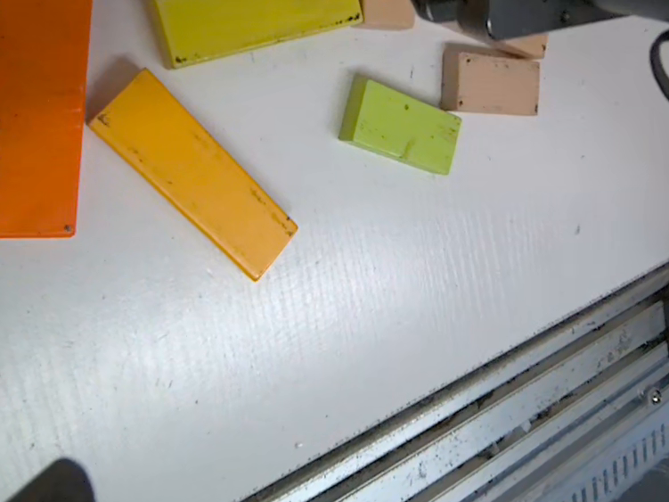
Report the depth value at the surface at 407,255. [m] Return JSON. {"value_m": 0.312}
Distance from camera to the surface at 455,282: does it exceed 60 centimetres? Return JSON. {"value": false}
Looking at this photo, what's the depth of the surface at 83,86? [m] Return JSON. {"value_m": 0.219}
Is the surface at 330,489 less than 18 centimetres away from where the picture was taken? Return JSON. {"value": false}
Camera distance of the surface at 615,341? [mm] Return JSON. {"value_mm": 399}
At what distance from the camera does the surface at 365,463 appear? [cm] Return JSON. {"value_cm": 31.9}
